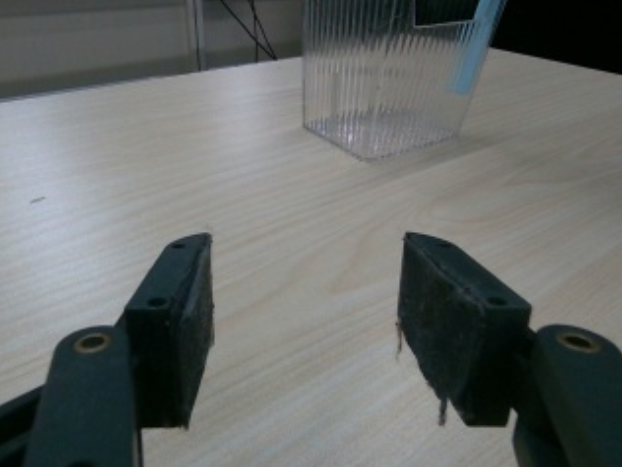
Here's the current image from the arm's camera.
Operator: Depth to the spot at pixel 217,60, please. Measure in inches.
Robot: Depth: 63.1 inches.
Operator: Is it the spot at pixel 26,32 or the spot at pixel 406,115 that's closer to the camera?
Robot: I'd say the spot at pixel 406,115.
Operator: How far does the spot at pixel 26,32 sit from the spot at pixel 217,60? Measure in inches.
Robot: approx 25.3 inches
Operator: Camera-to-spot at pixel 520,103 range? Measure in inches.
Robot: Approximately 16.5 inches.
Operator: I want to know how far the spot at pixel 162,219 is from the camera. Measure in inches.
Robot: It's roughly 8.7 inches from the lens.
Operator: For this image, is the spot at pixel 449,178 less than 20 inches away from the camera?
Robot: yes
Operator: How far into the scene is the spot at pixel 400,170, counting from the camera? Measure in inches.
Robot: Depth: 11.4 inches.
